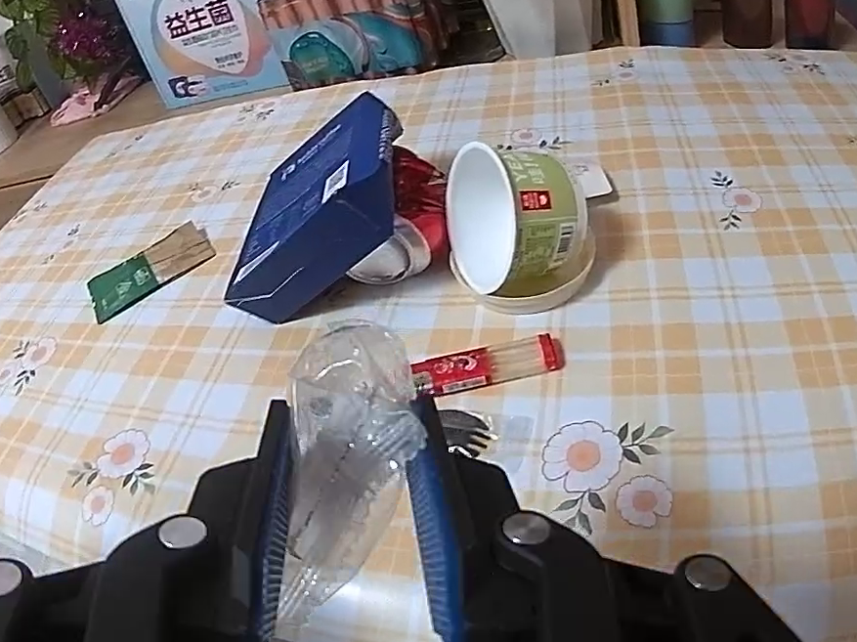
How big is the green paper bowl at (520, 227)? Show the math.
Physical span ≈ 7.3 cm
Edges: (516, 151), (516, 285)
Apparent span = 285 - 151 = 134 px
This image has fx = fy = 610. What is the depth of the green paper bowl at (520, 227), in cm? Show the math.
Depth = focal length * physical span / apparent span = 610 * 7.3 / 134 = 33.2 cm
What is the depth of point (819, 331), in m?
0.26
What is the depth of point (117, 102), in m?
1.12
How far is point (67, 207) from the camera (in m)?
0.69
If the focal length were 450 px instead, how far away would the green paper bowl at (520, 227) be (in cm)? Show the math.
Depth = focal length * physical span / apparent span = 450 * 7.3 / 134 = 24.5 cm
